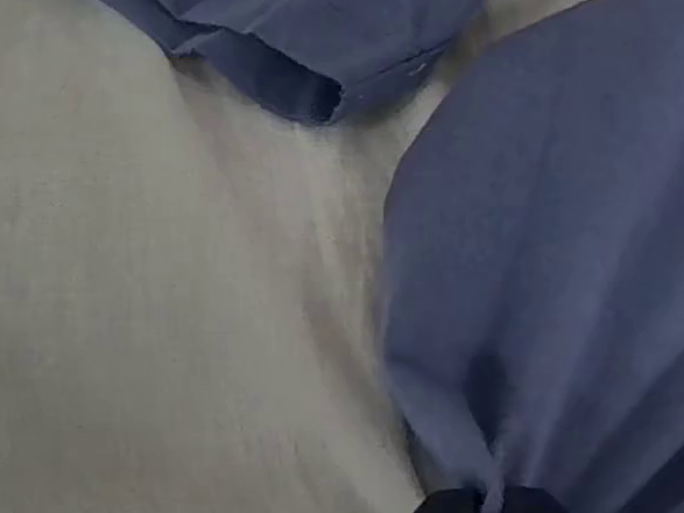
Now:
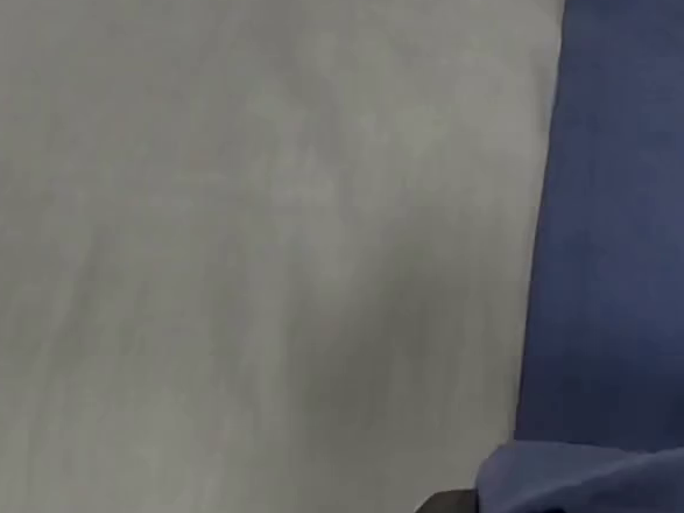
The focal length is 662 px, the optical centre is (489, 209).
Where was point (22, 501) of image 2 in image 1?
out of view
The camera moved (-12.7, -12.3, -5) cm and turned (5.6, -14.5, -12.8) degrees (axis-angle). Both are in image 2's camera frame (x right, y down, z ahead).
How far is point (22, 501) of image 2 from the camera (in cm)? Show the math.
Match in image 1: out of view, so can't triangulate
Estimated depth ≈ 18.2 cm
